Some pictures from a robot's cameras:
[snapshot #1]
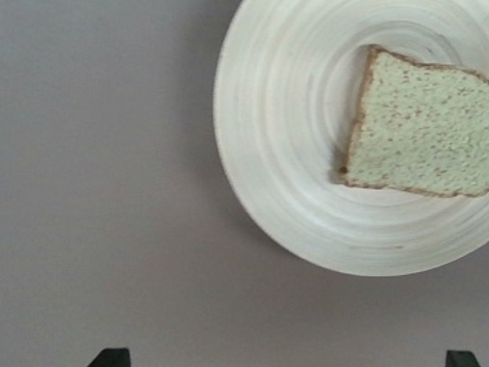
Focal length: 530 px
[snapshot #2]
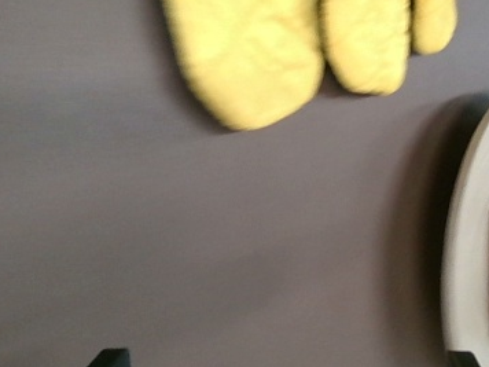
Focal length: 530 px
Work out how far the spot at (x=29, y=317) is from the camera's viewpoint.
229 millimeters
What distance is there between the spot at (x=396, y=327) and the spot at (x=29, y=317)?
251 millimeters
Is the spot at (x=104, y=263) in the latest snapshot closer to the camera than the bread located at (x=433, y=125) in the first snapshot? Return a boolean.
true
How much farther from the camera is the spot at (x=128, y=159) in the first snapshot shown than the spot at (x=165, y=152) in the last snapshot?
190 millimeters
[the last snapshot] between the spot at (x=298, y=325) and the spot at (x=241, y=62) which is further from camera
the spot at (x=298, y=325)
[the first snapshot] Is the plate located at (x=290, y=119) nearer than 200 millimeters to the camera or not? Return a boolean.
false
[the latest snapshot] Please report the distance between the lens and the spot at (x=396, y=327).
377 millimeters
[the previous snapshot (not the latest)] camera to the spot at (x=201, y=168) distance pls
464 millimeters
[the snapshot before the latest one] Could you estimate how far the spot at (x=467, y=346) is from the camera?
547 millimeters
